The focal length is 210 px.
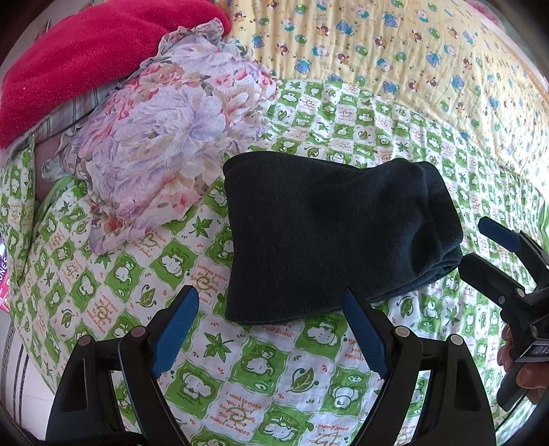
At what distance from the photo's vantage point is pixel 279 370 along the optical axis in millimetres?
148

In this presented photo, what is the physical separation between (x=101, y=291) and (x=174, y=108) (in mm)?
261

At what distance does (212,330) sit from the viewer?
16.5cm

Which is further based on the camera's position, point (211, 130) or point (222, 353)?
point (211, 130)

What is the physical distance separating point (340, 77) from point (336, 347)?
495 millimetres

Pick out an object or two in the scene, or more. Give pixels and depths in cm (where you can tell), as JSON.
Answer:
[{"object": "yellow bear-print quilt", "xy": [394, 44]}, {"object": "green-and-white patterned sheet", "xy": [240, 371], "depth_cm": 14.5}, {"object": "red blanket", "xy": [85, 58]}, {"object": "dark navy pants", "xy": [329, 233], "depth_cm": 16.4}]

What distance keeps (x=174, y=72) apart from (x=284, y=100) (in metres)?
0.22

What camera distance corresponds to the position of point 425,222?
0.17m

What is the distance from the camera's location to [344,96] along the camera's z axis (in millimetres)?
364

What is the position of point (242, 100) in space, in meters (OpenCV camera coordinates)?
(-0.049, -0.227, 0.318)

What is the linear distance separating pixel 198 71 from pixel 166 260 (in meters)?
0.32

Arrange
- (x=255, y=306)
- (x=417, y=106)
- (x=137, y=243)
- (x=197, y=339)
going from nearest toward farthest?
(x=255, y=306) → (x=197, y=339) → (x=137, y=243) → (x=417, y=106)

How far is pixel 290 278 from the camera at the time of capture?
0.14 m

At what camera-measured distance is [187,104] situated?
261 mm

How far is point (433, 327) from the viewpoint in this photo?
16.4cm

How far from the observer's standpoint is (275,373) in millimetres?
146

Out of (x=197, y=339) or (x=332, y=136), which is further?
(x=332, y=136)

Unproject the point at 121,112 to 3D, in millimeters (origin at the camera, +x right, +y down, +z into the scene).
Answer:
(-222, -176, 221)
